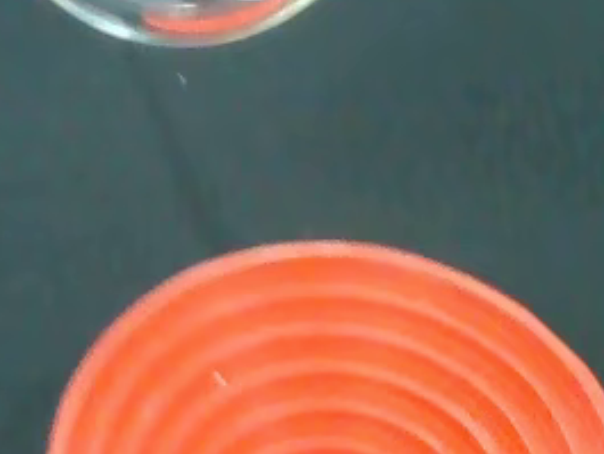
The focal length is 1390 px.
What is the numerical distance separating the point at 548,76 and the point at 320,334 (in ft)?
0.469

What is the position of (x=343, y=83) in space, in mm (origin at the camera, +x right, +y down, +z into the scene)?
(11, -38, 369)

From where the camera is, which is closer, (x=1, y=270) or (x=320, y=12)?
(x=1, y=270)

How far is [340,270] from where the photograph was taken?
10.17 inches

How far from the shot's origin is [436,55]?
0.378 meters

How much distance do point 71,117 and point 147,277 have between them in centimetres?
5.7

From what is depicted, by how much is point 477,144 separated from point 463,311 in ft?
0.351

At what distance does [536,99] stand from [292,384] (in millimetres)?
140

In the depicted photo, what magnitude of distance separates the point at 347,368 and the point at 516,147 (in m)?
0.116

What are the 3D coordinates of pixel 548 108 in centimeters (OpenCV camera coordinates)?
(6.3, -3.1, 36.6)

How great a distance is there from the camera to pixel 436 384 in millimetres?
258

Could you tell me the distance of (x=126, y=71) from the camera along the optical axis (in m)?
0.368

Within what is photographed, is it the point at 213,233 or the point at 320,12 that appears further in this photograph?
the point at 320,12

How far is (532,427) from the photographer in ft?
0.818

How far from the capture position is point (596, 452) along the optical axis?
24.1 cm

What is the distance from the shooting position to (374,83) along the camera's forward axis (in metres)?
0.370

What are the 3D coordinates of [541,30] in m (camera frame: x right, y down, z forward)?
(0.065, -0.054, 0.386)

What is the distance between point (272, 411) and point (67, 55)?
15.0 centimetres

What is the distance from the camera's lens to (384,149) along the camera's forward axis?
354mm

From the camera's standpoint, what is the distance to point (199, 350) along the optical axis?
25.1cm
